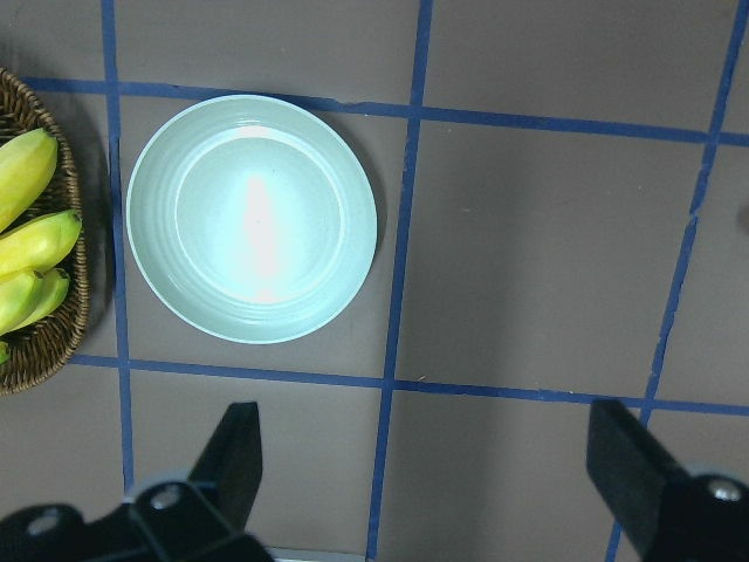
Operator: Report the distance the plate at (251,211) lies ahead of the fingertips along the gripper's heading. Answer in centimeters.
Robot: 29.5 centimeters.
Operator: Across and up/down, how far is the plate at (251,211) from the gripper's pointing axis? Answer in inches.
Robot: 5.0 inches left; 1.3 inches up.
